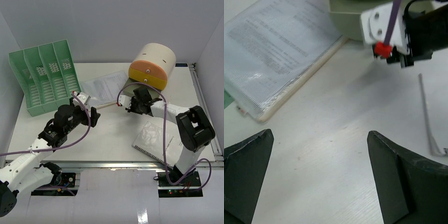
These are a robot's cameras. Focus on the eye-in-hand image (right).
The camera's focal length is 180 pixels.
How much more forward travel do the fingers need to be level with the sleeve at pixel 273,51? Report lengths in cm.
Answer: About 27.5 centimeters.
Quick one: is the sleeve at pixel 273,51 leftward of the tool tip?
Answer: Yep.
